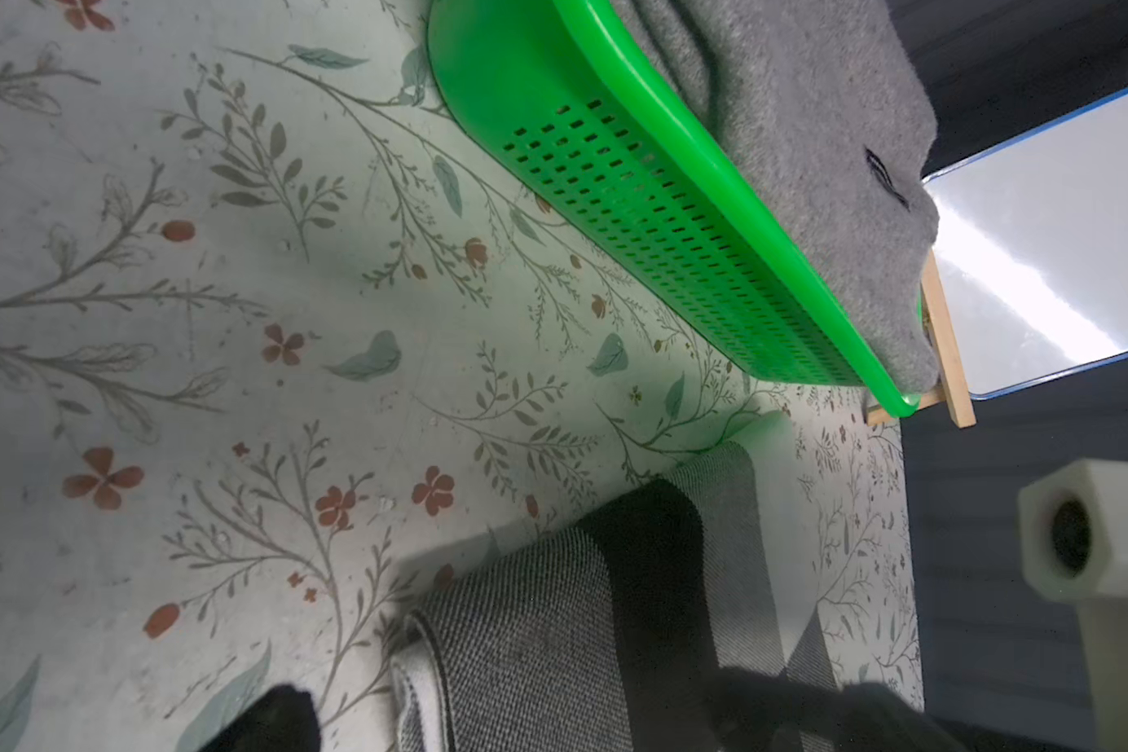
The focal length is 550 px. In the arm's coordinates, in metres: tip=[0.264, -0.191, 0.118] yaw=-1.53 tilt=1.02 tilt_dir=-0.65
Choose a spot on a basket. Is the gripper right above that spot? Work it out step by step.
Basket: at (557, 94)
Going straight down, the gripper lands at: (320, 643)
Offset right in the image ≈ 0.034 m
Offset up in the image ≈ 0.164 m
Image right, in the arm's axes = (cos(yaw), sin(yaw)) = (cos(-1.53), sin(-1.53)) = (0.041, -0.999)
Image up, in the arm's axes = (-sin(yaw), cos(yaw)) = (0.999, 0.041)
Move = offset right × image right + offset up × image up = 0.034 × (0.041, -0.999) + 0.164 × (0.999, 0.041) = (0.165, -0.027) m
Goal = tip + move = (0.264, -0.191) + (0.165, -0.027) = (0.429, -0.218) m
Length of the move = √(0.165² + (-0.027)²) = 0.167 m
Lined up (within 0.02 m)? 0.167 ≥ 0.02, so no
